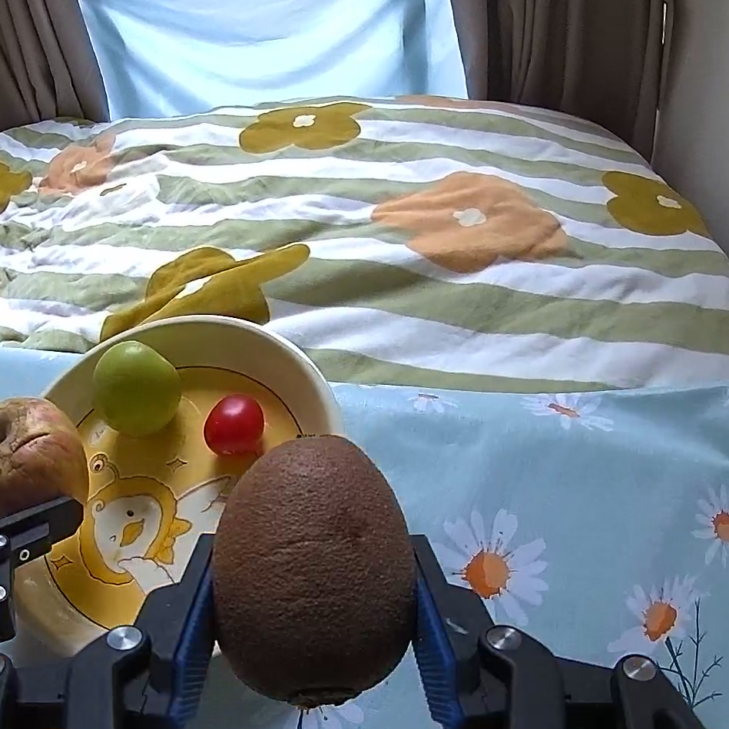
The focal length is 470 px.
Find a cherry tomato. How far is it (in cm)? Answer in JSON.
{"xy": [233, 429], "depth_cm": 23.2}
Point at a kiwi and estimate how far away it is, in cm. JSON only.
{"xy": [314, 561], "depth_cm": 9.1}
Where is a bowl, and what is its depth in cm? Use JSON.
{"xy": [160, 488], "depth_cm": 24.6}
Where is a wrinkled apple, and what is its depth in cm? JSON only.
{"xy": [20, 454], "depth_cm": 16.8}
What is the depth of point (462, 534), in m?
0.216
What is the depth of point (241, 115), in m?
0.910
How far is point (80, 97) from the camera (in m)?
1.118
